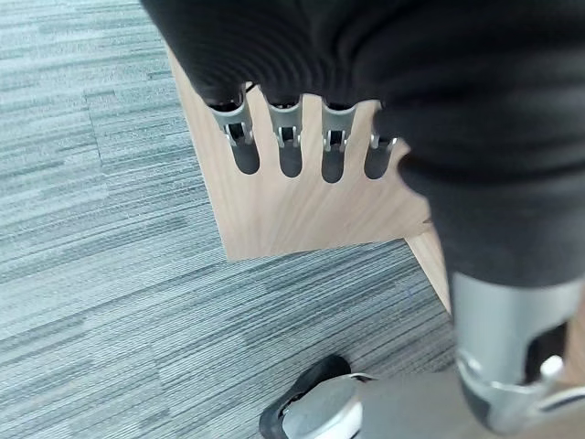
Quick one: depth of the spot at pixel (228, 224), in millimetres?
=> 332 millimetres, roughly.
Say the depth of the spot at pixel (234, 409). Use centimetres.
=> About 46.8 centimetres.
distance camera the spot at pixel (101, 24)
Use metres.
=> About 0.659 metres from the camera.
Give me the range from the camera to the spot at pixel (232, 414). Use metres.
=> Maybe 0.465 metres.
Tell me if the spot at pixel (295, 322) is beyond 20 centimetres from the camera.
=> Yes.
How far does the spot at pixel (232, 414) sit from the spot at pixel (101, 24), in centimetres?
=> 87.5 centimetres or so.
